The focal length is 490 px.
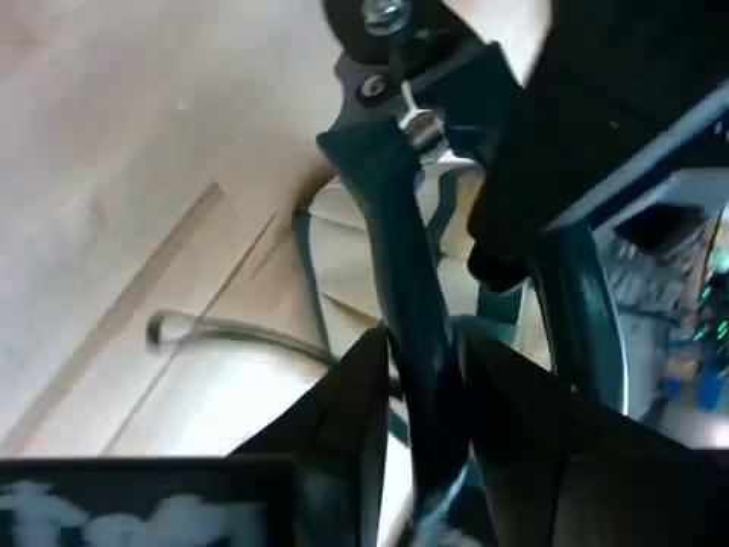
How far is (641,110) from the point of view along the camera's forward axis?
0.086 metres

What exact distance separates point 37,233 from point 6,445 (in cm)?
8.9

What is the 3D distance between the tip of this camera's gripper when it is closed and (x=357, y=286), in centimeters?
16.9

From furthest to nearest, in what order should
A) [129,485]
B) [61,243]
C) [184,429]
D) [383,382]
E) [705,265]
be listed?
[705,265] > [184,429] > [61,243] > [383,382] > [129,485]

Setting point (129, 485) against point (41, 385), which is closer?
point (129, 485)

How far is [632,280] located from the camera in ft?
11.260

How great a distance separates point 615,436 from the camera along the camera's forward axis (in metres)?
0.060

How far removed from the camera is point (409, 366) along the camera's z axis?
96 millimetres

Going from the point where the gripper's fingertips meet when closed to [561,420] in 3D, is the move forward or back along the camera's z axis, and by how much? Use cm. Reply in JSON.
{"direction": "back", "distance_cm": 4.4}

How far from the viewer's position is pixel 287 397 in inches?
13.12

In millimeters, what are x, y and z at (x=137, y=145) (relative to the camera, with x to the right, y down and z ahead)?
(-101, -57, 223)

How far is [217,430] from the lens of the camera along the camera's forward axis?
11.55 inches

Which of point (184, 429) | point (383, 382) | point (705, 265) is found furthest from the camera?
point (705, 265)

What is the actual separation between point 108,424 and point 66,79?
155 millimetres

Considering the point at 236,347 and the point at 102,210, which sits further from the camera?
the point at 236,347

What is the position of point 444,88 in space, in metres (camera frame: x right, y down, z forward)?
(0.017, -0.039, 0.104)

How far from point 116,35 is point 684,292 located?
357.2 centimetres

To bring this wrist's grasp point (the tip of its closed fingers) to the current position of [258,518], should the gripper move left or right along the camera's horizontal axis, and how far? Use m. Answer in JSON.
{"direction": "left", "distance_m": 0.023}

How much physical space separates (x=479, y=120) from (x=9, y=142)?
0.178 meters

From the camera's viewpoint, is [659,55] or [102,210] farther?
[102,210]

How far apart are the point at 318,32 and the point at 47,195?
0.170 m

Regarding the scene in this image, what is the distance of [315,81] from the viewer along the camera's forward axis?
29.2 centimetres

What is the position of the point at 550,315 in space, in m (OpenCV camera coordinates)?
(0.039, 0.009, 0.101)

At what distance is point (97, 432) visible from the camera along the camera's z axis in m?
0.238

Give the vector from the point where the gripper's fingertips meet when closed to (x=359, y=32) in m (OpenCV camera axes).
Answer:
(-0.017, -0.072, 0.002)

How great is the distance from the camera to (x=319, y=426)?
0.065 m

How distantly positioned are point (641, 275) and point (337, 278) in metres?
3.643
